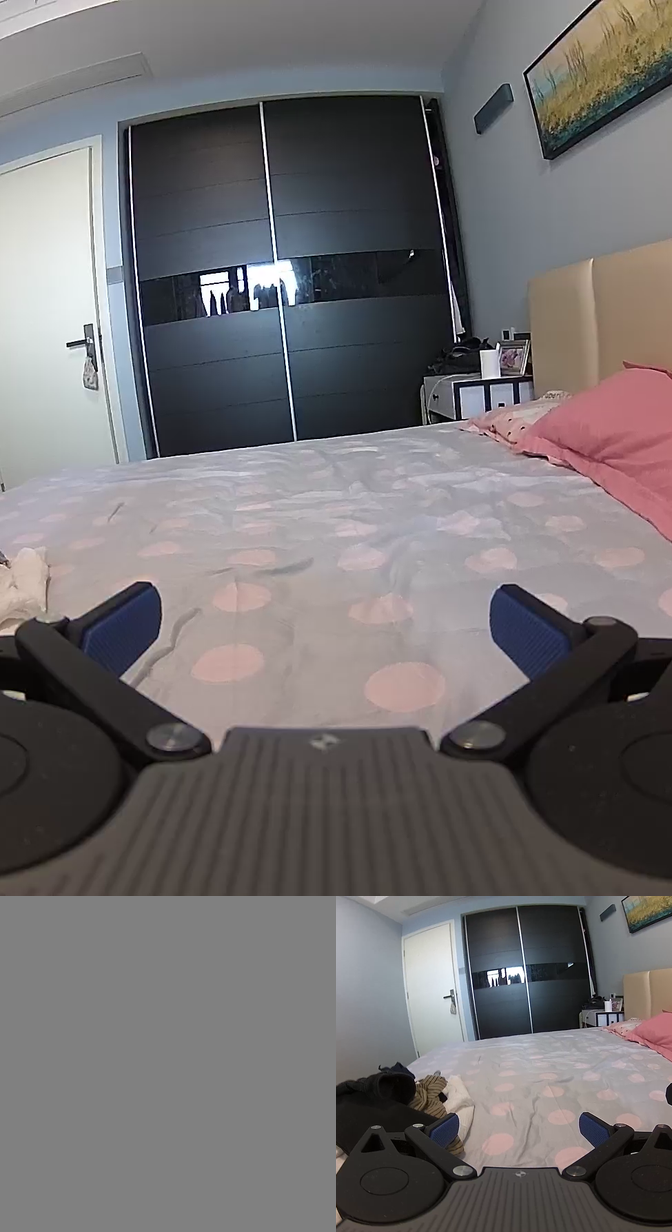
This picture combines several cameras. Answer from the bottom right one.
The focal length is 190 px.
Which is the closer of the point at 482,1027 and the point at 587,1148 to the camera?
the point at 587,1148

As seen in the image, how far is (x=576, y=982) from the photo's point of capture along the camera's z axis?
236.0 cm

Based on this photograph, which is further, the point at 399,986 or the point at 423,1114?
the point at 399,986

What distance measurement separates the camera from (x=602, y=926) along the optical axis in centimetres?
172.5

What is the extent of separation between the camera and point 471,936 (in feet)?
7.415

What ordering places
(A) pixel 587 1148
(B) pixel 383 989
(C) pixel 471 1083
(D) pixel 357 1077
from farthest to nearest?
(B) pixel 383 989, (D) pixel 357 1077, (C) pixel 471 1083, (A) pixel 587 1148

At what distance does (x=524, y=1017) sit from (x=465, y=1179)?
2609 mm

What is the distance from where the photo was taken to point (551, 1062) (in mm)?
893

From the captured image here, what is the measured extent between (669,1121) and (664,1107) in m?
0.069

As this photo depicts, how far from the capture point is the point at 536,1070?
81.7 cm

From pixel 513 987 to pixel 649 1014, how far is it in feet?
5.685

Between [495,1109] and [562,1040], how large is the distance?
89.4cm

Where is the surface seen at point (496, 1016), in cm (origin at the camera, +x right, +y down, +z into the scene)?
(-10.6, -65.0, 258.6)

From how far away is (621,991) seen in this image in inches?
68.95

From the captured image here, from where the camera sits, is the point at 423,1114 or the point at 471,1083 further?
the point at 471,1083

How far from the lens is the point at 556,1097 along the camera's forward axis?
567 millimetres

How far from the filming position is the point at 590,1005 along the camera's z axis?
2178 millimetres

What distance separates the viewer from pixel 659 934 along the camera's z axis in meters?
0.874

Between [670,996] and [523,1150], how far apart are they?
4.683 feet

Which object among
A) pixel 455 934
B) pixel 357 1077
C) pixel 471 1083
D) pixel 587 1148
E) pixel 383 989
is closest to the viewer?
pixel 587 1148

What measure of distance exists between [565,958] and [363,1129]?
2765 mm

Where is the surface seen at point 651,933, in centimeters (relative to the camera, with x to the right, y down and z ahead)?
(120.1, -111.9, 97.0)

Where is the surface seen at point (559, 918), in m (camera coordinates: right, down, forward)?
(0.735, -2.071, 2.083)
